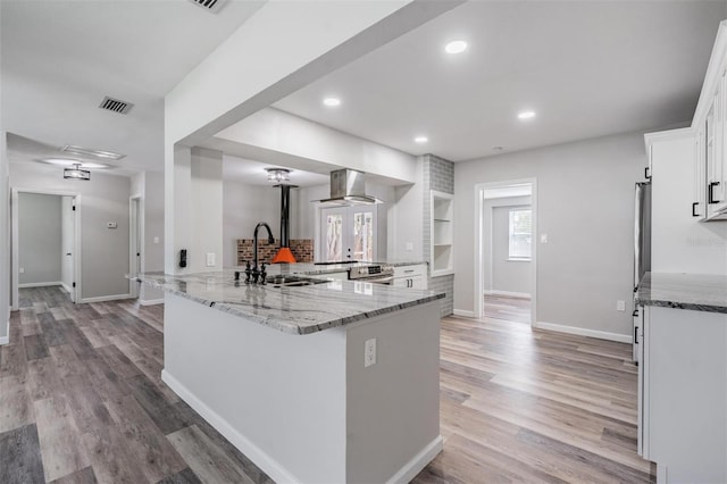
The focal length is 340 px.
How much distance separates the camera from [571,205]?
4.50 meters

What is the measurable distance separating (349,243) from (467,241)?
2.38 m

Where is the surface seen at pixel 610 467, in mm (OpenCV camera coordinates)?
(1329, 1213, 1850)

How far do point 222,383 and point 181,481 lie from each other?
548mm

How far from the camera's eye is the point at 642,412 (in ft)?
5.73

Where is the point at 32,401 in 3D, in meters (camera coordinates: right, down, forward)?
(-2.52, 1.21, 2.62)

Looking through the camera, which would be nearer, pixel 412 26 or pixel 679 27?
pixel 412 26

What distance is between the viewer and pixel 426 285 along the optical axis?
502cm

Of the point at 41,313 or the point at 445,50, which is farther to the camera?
the point at 41,313

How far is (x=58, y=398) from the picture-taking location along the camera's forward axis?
8.77ft

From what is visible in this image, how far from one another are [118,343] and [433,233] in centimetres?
434

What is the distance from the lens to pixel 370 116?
139 inches

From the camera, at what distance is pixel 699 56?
2379mm

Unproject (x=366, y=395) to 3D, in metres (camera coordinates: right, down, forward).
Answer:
(0.01, 0.68, 1.51)

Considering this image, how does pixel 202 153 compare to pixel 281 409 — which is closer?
pixel 281 409

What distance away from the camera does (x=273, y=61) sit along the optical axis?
1824 mm

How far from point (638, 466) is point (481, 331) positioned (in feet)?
9.06

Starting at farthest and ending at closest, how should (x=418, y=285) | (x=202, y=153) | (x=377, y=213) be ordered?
1. (x=377, y=213)
2. (x=418, y=285)
3. (x=202, y=153)

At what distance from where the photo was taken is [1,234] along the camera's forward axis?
3.84 metres

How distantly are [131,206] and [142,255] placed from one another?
1.17m

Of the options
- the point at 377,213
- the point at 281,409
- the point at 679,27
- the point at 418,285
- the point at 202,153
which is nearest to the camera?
the point at 281,409

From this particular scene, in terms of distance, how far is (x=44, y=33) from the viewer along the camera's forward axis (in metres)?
2.09

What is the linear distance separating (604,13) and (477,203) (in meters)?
3.56
